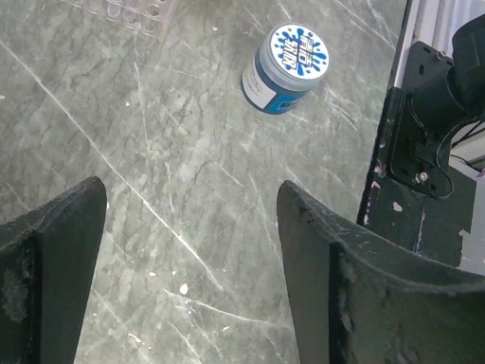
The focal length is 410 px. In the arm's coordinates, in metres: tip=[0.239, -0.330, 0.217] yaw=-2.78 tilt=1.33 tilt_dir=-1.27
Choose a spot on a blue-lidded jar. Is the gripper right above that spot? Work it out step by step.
Blue-lidded jar: pixel (288, 67)
Spot straight below the gripper: (133, 263)
Offset right in the image ≈ 0.113 m
Offset up in the image ≈ 0.164 m
Image right, in the arm's axes = (cos(yaw), sin(yaw)) = (cos(-2.78), sin(-2.78)) = (-0.935, -0.354)
Image up, in the arm's axes = (-sin(yaw), cos(yaw)) = (0.354, -0.935)
Move = offset right × image right + offset up × image up = 0.113 × (-0.935, -0.354) + 0.164 × (0.354, -0.935) = (-0.048, -0.193) m
Goal = tip + move = (0.239, -0.330) + (-0.048, -0.193) = (0.191, -0.523) m
Distance to move = √((-0.048)² + (-0.193)²) = 0.199 m
Lined up (within 0.02 m)? 0.199 ≥ 0.02, so no
